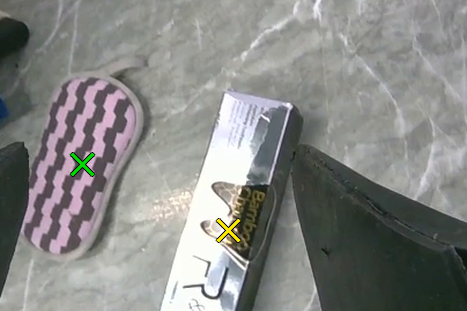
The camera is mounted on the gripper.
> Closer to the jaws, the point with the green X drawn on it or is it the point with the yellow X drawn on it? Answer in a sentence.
Among the point with the green X drawn on it and the point with the yellow X drawn on it, the end effector's fingertips are closer to the point with the yellow X drawn on it.
